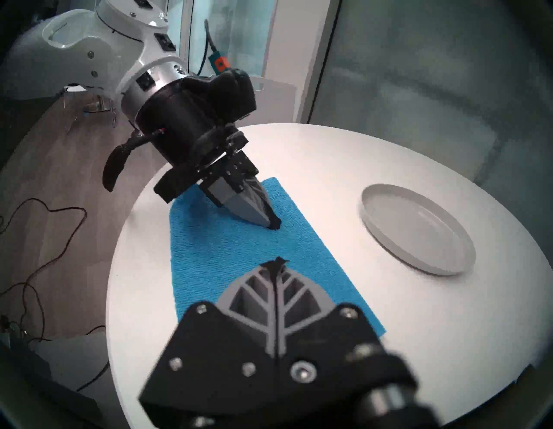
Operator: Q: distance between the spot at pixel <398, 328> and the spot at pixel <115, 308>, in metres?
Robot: 0.238 meters
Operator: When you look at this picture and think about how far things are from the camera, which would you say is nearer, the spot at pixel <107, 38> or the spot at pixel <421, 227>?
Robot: the spot at pixel <107, 38>
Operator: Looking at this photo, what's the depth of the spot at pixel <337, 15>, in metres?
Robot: 0.911 meters
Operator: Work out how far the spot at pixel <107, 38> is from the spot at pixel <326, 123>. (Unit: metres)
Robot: 1.187 meters
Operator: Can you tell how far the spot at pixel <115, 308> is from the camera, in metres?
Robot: 0.142 meters
